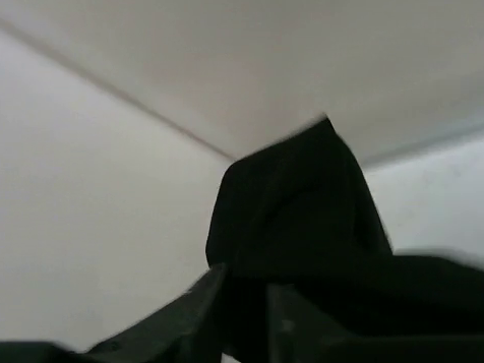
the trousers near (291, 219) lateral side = right
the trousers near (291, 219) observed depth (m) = 0.151
